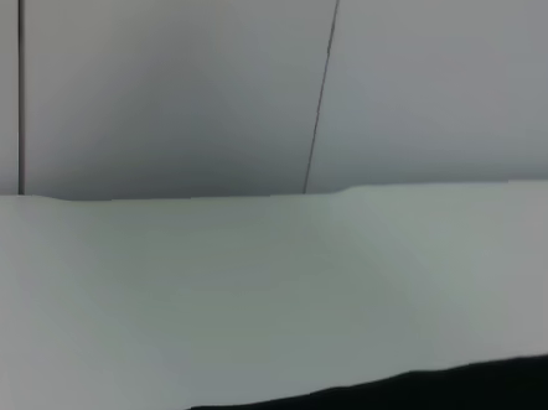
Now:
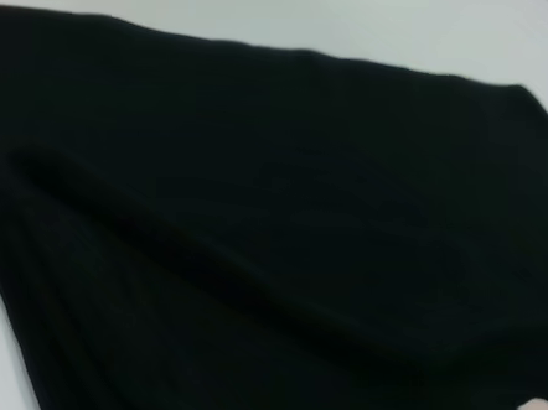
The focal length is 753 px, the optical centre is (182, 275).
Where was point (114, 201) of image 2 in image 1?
out of view
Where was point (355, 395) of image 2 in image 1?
out of view
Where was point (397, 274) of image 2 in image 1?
out of view
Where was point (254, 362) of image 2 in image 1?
out of view
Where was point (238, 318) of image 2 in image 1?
out of view
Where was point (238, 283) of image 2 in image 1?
out of view
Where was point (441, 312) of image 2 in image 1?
out of view
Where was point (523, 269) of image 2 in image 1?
out of view
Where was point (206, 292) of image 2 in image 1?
out of view
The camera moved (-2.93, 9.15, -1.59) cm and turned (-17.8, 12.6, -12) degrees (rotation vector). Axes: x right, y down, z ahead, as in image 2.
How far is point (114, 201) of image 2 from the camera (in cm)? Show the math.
In image 1: out of view, so can't triangulate
Estimated depth ≈ 32.1 cm
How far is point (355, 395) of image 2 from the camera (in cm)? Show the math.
In image 1: out of view, so can't triangulate
Estimated depth ≈ 30.9 cm
